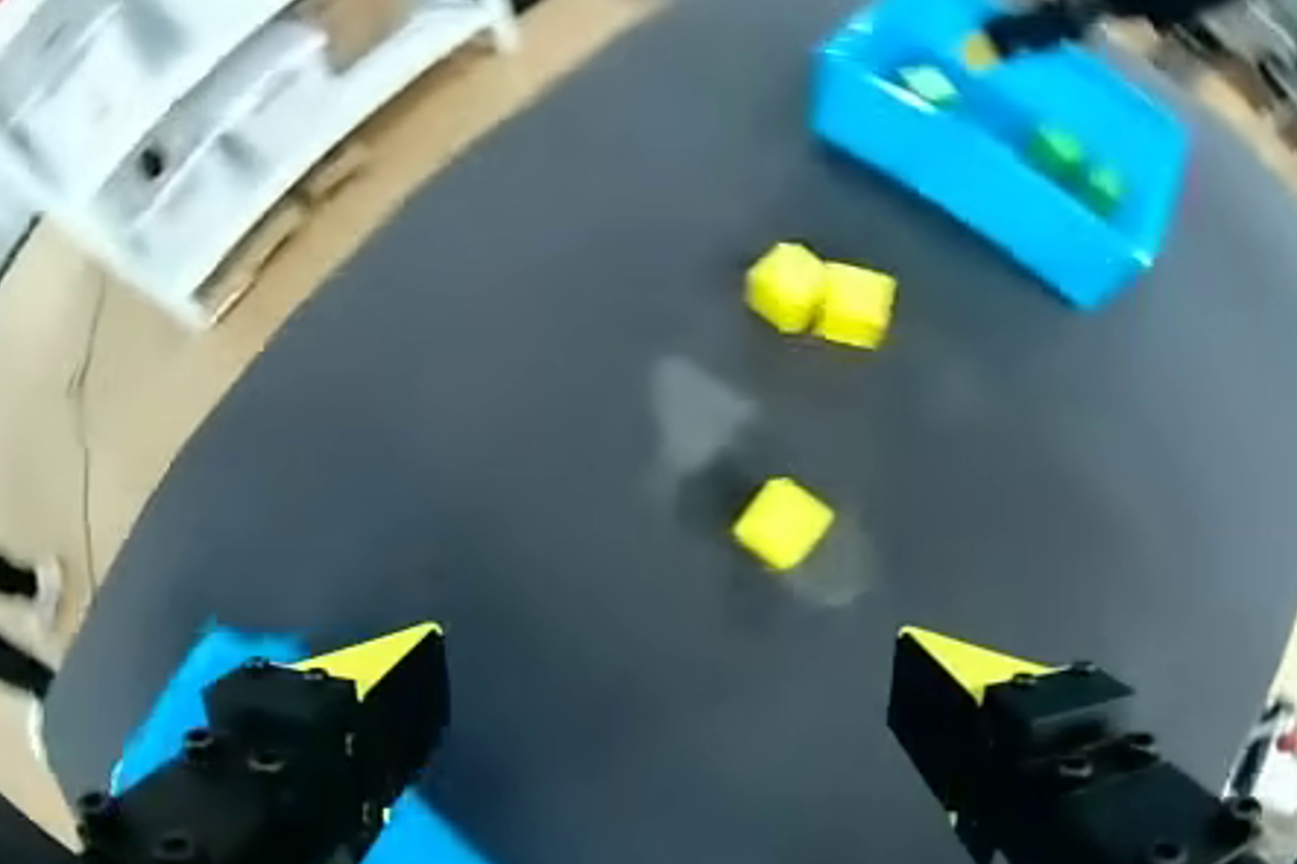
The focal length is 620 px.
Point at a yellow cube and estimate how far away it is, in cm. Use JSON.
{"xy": [786, 522], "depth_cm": 26.9}
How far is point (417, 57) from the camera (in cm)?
127.4
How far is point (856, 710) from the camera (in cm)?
26.4
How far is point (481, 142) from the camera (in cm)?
39.5
